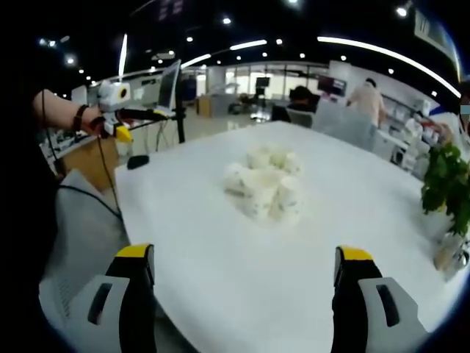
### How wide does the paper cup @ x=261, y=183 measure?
My estimate is 0.058 meters.

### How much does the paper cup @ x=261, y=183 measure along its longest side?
0.102 meters, roughly.

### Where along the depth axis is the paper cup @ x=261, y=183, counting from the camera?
About 0.299 meters.

